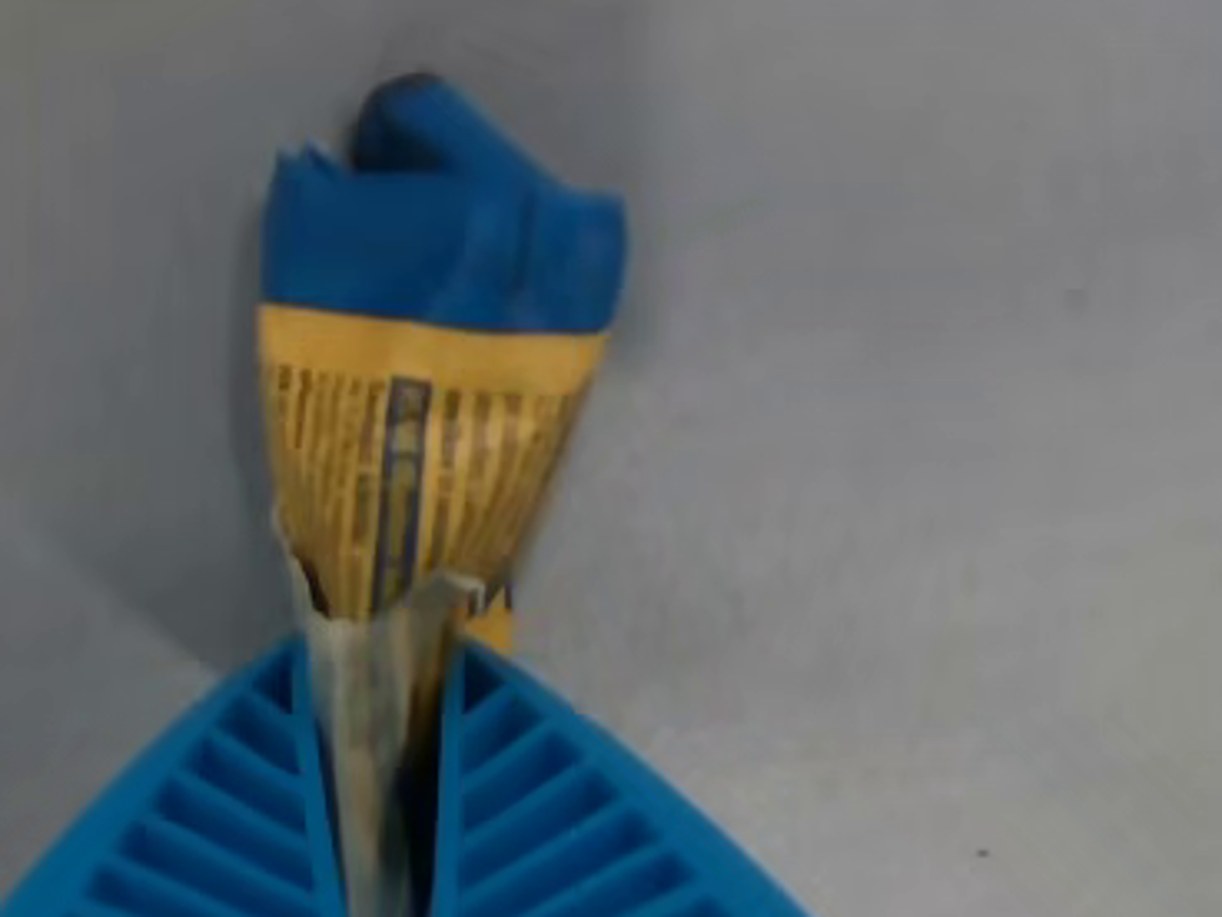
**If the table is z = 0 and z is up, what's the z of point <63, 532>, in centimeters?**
0.0 cm

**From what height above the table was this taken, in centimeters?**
19.8 cm

